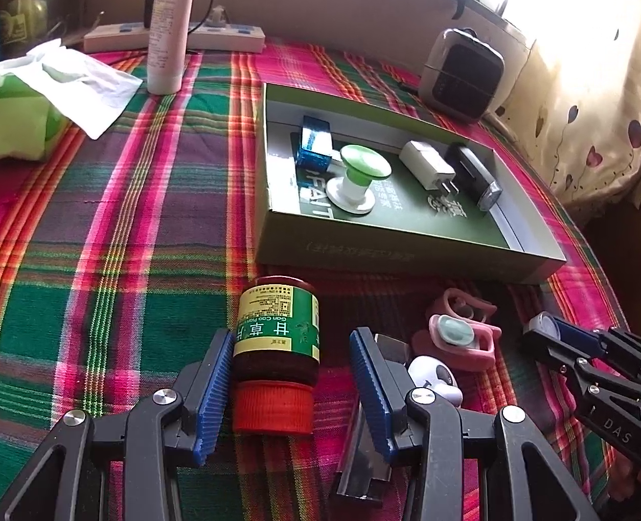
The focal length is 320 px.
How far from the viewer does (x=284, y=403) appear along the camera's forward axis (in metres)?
0.097

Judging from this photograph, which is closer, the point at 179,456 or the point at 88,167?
the point at 179,456

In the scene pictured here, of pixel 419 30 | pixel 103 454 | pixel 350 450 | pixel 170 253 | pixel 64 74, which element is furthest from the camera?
pixel 419 30

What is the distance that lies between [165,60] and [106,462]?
0.909 feet

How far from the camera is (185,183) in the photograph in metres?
0.171

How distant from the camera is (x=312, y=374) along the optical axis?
0.106 m

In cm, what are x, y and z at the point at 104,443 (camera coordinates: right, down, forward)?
(-5.4, 4.8, 5.6)

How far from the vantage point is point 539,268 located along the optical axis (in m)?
0.201

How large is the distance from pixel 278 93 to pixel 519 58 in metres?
0.640

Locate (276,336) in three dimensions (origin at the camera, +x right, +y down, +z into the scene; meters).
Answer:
(-0.014, 0.026, 0.103)

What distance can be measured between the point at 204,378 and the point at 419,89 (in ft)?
1.546

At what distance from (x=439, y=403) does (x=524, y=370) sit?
0.472 feet

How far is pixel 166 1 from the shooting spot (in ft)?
0.534

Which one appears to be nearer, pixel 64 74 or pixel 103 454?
pixel 103 454

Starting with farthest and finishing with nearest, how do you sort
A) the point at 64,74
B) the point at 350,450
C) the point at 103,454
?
1. the point at 64,74
2. the point at 350,450
3. the point at 103,454

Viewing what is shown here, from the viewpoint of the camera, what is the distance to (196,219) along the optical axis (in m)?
0.158

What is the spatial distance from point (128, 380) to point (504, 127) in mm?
666

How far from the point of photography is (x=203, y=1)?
0.390 meters

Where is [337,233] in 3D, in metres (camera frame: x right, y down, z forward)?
(0.007, -0.012, 0.139)

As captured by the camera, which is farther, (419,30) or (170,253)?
(419,30)

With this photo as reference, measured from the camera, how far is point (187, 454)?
61 mm

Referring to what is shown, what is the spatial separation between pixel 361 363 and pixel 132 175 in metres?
0.167

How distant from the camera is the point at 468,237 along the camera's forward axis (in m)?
0.227
